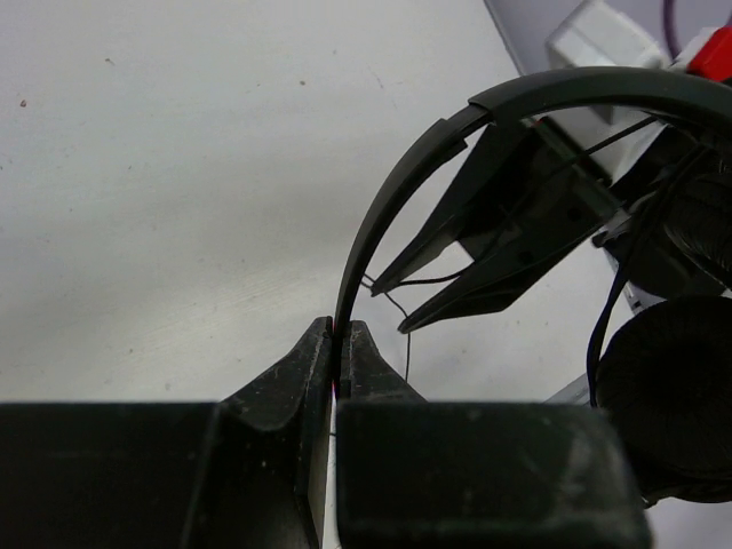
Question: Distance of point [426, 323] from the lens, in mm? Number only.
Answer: 256

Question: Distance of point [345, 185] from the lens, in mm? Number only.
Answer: 528

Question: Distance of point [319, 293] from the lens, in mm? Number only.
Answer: 480

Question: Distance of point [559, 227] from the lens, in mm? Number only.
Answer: 219

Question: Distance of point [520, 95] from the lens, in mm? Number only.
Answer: 99

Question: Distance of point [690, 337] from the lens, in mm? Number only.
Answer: 154

